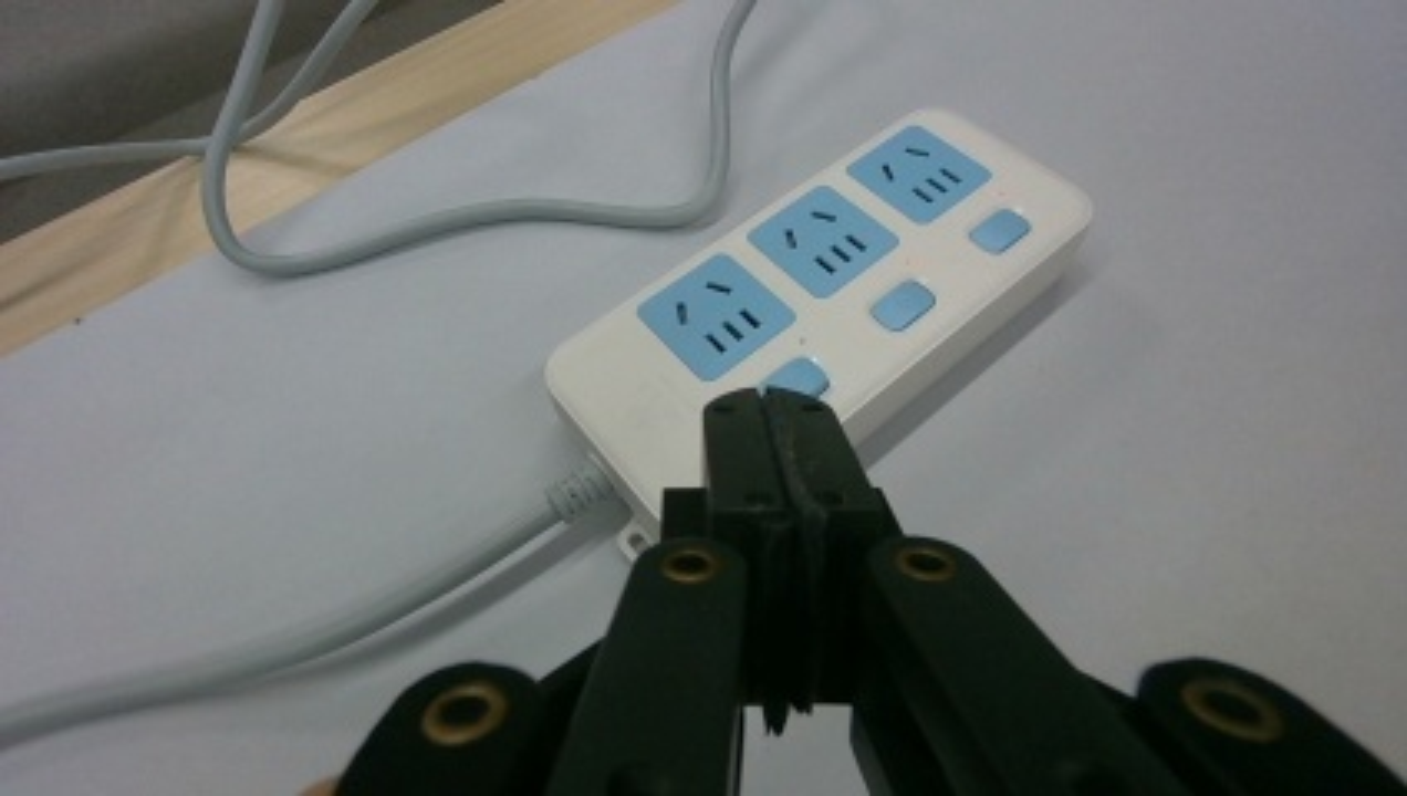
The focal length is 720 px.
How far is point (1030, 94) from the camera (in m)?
0.297
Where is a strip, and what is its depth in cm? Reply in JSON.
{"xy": [831, 300], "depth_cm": 20.7}
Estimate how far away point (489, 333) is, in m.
0.246
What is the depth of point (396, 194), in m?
0.286
